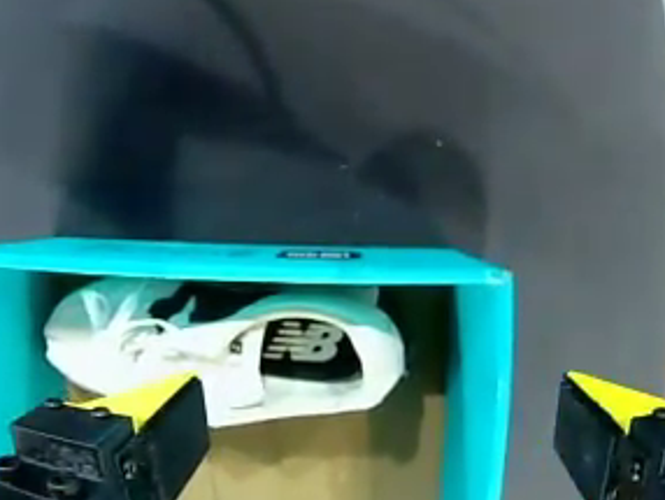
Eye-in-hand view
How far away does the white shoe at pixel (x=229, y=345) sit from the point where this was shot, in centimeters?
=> Approximately 30.7 cm
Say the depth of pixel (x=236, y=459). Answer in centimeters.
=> Approximately 41.6 cm
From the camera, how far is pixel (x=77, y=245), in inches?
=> Approximately 14.3 in
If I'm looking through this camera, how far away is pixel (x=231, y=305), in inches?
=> Approximately 13.6 in
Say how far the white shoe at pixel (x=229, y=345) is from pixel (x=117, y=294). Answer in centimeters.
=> Approximately 9.7 cm
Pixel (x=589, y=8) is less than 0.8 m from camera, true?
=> Yes
